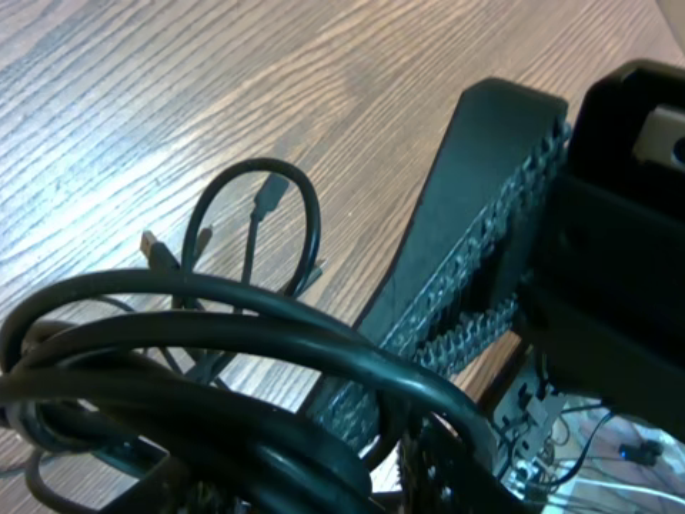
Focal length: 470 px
[request] In this image, is the spot at [107, 393] over 0.09 metres away from the camera?
[reply] no
[request] what depth is the spot at [511, 313] at
Roughly is fine.
[reply] 0.13 metres
[request] quick check: the spot at [620, 459] or the spot at [36, 187] closer to cam?
[reply] the spot at [36, 187]
[request] Please compute the straight-line distance between the spot at [620, 459] and the spot at [511, 313]. Roughly is fine.
[reply] 1.76 metres
[request] Work out how far the spot at [353, 99] is from the camera's viewpoint. Roughly is fine.
[reply] 0.43 metres
[request] i need the depth for the spot at [203, 200]
Roughly is fine.
[reply] 0.36 metres
[request] Can you tell how far the spot at [310, 133] is from the camera? Roughly is fine.
[reply] 0.41 metres
